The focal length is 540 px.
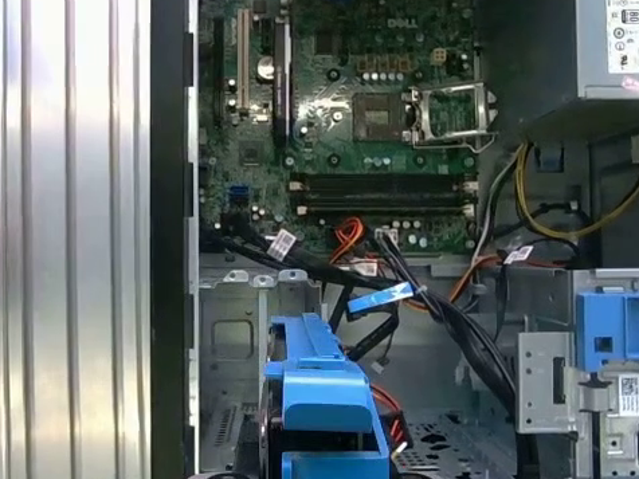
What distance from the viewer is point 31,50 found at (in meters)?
0.456

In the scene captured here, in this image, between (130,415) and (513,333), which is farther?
(130,415)

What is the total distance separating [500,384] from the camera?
360 mm

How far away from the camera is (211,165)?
45.2cm

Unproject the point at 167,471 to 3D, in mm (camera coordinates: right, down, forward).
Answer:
(-86, 131, 291)

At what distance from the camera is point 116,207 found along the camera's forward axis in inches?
18.32

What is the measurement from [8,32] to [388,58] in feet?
1.115

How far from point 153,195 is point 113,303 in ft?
0.677

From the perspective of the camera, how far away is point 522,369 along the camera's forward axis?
1.070ft

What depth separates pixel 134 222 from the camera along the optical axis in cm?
46.6

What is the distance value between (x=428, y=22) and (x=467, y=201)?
0.162m

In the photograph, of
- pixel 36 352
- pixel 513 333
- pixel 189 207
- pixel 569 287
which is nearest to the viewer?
pixel 189 207

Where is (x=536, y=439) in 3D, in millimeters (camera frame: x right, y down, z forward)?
(141, 131, 357)

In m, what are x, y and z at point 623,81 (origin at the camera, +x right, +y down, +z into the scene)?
(0.186, -0.097, 0.341)

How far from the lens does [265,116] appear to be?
458 mm

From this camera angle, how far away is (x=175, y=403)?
0.293m

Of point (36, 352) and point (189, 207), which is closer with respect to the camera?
point (189, 207)

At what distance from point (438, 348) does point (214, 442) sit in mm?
222

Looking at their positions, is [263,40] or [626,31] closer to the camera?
[626,31]

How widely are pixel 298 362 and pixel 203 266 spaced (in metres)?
0.337

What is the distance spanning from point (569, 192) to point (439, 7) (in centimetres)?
20.1

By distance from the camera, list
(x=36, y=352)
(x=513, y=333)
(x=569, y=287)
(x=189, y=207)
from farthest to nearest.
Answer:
(x=36, y=352) → (x=513, y=333) → (x=569, y=287) → (x=189, y=207)

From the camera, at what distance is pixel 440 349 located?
1.595ft
